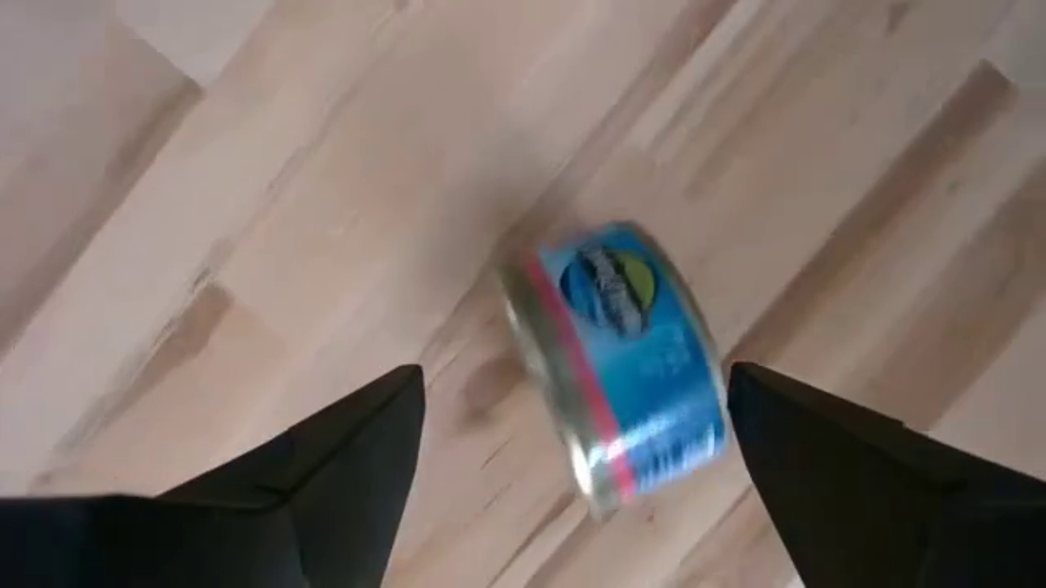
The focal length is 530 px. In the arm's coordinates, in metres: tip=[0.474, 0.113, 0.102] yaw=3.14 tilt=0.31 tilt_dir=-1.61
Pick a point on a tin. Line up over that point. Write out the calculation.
Tin: pixel (621, 368)
Spot straight below the gripper: (558, 329)
Gap right in the image: about 0.014 m
Gap up in the image: about -0.003 m
Image right, in the arm's axes = (cos(yaw), sin(yaw)) = (cos(3.14), sin(3.14)) = (-1.000, 0.002)
Image up, in the arm's axes = (-sin(yaw), cos(yaw)) = (-0.002, -1.000)
Move = gap right * image right + gap up * image up = 0.014 * (-1.000, 0.002) + (-0.003) * (-0.002, -1.000) = (-0.014, 0.003) m
Goal = tip + move = (0.474, 0.113) + (-0.014, 0.003) = (0.460, 0.116) m
Distance to move = sqrt((-0.014)^2 + 0.003^2) = 0.014 m
Lined up already (within 0.02 m)? 0.014 < 0.02, so yes
